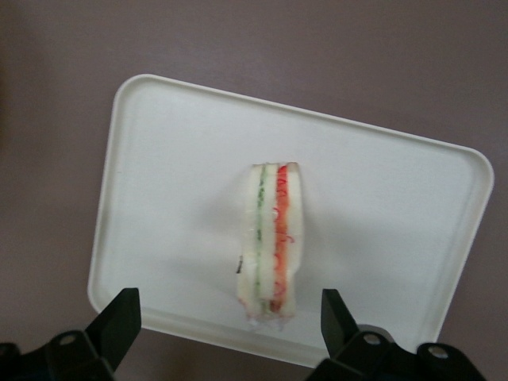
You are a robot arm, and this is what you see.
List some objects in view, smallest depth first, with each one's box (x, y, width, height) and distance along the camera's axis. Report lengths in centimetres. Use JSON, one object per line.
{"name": "wrapped sandwich", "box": [237, 163, 66, 160], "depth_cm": 25.4}
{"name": "white tray", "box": [89, 75, 405, 291], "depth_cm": 31.7}

